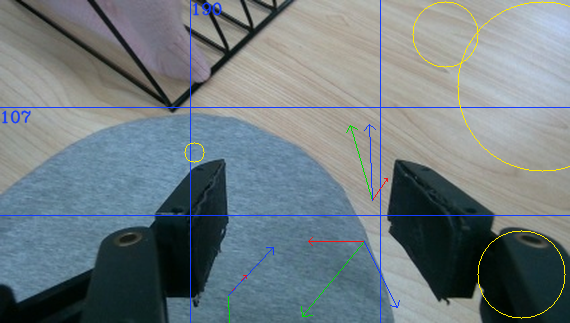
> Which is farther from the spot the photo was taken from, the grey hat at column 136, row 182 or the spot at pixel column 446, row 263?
the grey hat at column 136, row 182
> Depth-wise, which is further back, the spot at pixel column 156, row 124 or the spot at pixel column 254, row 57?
the spot at pixel column 254, row 57
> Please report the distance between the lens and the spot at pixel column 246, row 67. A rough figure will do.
23cm
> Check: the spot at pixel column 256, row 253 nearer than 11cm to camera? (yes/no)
no
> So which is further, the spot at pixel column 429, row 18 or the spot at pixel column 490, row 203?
the spot at pixel column 429, row 18
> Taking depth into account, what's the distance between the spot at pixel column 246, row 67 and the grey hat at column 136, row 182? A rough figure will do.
12cm
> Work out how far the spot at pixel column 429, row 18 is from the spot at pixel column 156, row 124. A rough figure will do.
25cm
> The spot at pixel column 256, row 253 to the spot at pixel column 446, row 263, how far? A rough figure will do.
12cm
